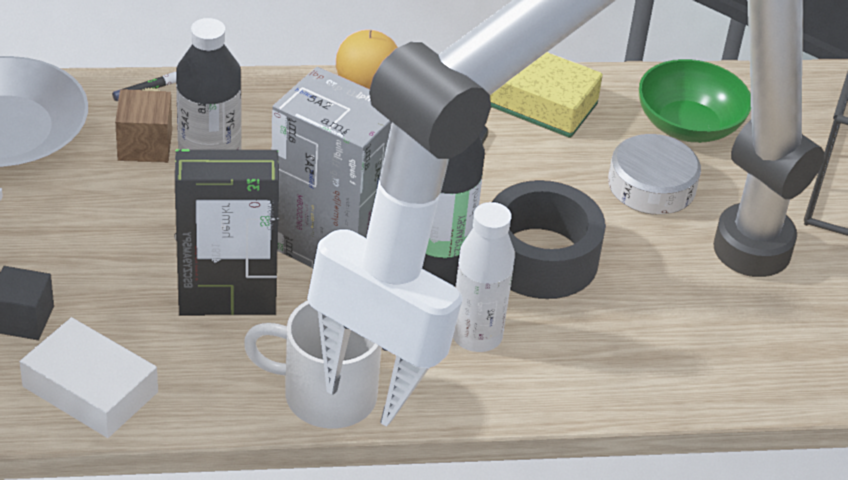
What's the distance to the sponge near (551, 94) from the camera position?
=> 1.80 m
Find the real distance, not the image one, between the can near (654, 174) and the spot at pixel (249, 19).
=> 1.64 m
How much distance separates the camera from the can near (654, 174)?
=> 1.73 m
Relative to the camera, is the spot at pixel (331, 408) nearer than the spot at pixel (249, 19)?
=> yes
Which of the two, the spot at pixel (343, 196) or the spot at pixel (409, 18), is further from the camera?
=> the spot at pixel (409, 18)
